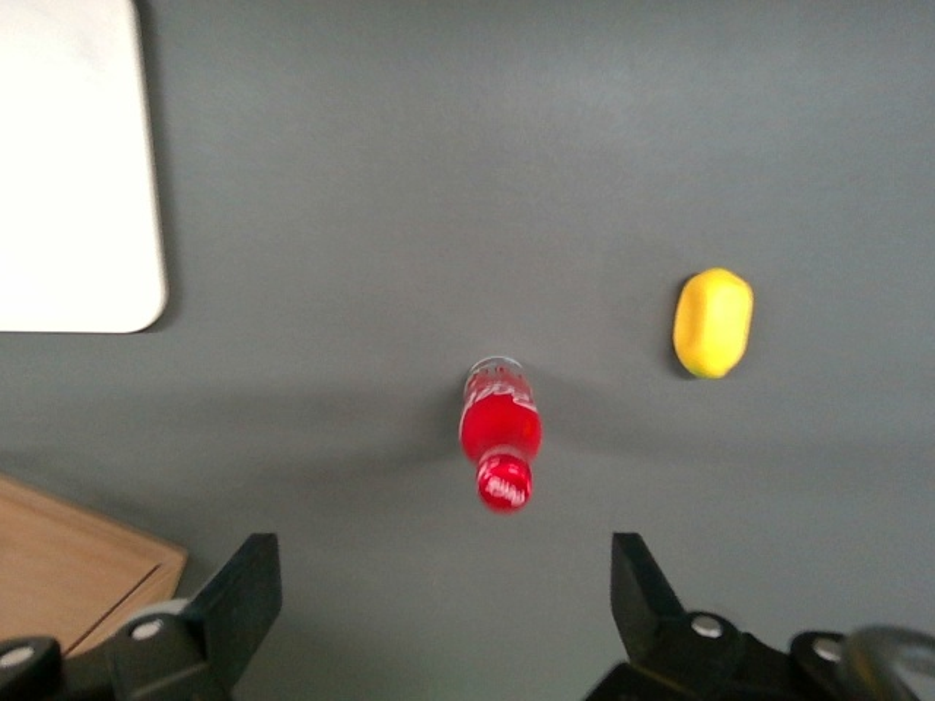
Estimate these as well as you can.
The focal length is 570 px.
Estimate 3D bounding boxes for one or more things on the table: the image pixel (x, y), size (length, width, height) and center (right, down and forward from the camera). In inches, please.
red soda bottle: [500, 431], [1.7, 1.5, 7.6], [0.7, 1.5, 14.2] in
yellow lemon: [713, 314], [3.1, 1.8, 1.8], [7.1, -0.9, 16.7] in

